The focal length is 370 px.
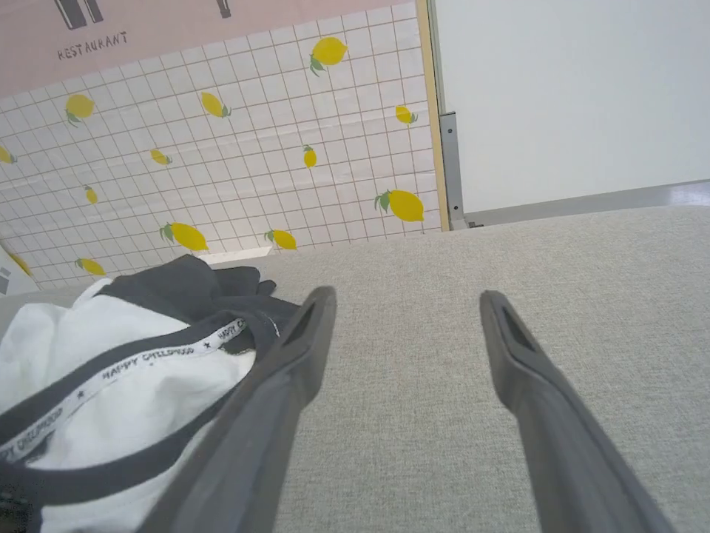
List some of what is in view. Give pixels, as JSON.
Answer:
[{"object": "garment", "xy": [106, 371]}]

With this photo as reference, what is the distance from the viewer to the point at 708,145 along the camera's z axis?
0.867 metres

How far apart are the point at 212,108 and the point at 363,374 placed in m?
0.802

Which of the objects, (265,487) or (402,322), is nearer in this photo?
(265,487)

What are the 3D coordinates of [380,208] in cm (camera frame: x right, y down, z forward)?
(6.4, -14.3, 90.2)

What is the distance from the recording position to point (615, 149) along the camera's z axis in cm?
91.1

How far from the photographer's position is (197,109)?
0.841 metres

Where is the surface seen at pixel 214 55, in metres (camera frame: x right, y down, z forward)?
(-0.290, -0.439, 0.778)

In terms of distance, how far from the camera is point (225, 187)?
0.933 meters

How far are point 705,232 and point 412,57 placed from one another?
0.613 m

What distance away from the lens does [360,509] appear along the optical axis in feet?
0.534

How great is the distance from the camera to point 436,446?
0.588 ft

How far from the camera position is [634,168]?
3.041ft

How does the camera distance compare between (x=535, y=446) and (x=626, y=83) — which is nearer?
(x=535, y=446)

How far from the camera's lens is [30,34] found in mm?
800

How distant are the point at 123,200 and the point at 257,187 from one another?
1.193 feet

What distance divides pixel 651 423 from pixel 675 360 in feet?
0.172

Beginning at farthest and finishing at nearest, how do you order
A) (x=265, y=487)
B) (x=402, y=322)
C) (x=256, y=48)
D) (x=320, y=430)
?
1. (x=256, y=48)
2. (x=402, y=322)
3. (x=320, y=430)
4. (x=265, y=487)
